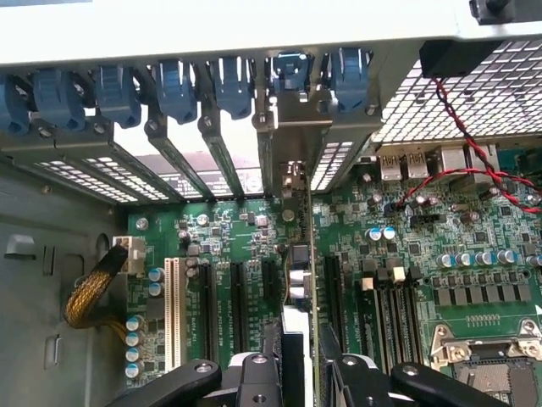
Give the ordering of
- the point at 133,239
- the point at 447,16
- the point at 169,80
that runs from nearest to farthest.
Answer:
1. the point at 447,16
2. the point at 169,80
3. the point at 133,239

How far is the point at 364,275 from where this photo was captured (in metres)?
0.22

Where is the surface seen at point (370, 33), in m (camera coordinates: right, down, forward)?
(0.026, -0.045, 0.085)

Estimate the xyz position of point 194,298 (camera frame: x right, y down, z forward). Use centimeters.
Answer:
(-4.9, 5.9, 21.7)

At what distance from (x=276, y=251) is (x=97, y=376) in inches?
5.06

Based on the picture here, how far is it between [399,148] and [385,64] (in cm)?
9.7

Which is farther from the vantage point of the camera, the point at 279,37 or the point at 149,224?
the point at 149,224

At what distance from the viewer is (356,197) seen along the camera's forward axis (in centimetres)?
22.9

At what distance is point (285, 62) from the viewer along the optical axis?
11.6 centimetres

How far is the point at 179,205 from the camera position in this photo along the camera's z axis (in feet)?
0.75

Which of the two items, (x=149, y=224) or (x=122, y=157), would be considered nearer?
(x=122, y=157)

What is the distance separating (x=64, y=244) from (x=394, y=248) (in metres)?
0.20

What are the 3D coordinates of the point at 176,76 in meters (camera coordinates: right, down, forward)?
(-0.031, -0.043, 0.110)

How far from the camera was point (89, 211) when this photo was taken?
0.19 m

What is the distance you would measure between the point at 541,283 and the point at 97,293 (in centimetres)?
26.7

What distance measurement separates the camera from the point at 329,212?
22.8 centimetres

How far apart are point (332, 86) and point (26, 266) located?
147 millimetres

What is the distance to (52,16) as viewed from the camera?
3.34 inches

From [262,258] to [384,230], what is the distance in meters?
0.08

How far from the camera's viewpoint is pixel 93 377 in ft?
0.61

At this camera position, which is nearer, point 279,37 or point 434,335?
point 279,37

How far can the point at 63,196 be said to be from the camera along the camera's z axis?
0.17 meters

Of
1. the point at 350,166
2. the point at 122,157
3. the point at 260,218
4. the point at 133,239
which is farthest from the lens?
the point at 260,218
